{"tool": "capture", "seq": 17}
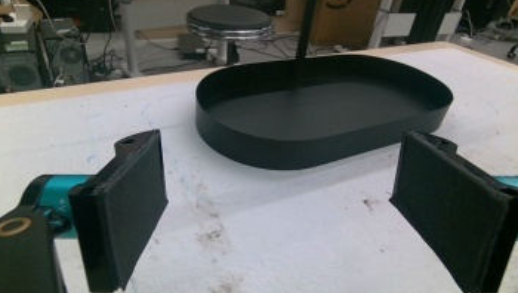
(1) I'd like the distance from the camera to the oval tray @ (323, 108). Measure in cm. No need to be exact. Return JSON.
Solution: {"result_cm": 36}
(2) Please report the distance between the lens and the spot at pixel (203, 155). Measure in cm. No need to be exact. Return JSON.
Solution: {"result_cm": 27}
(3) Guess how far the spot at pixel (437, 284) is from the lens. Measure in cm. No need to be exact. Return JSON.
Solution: {"result_cm": 19}
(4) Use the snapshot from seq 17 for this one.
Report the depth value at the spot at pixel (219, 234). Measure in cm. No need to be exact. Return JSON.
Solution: {"result_cm": 21}
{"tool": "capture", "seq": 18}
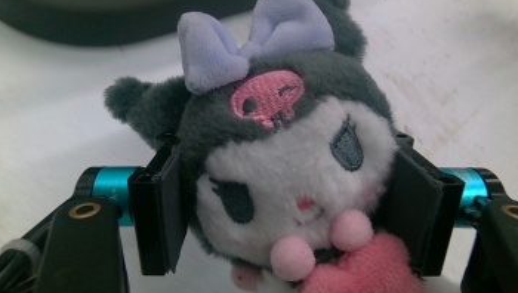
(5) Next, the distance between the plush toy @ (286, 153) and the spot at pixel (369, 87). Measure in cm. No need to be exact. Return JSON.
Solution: {"result_cm": 3}
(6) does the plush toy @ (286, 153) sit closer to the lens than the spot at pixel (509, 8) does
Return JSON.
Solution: {"result": true}
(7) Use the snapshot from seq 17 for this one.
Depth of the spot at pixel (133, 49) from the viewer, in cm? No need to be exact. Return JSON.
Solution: {"result_cm": 164}
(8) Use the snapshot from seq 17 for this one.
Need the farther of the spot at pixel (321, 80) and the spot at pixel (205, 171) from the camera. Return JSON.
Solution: {"result": "spot at pixel (321, 80)"}
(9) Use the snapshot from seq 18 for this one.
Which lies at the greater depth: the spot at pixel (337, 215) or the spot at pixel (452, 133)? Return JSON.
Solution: {"result": "spot at pixel (452, 133)"}
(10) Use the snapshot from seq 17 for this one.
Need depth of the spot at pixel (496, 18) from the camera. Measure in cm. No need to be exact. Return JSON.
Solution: {"result_cm": 354}
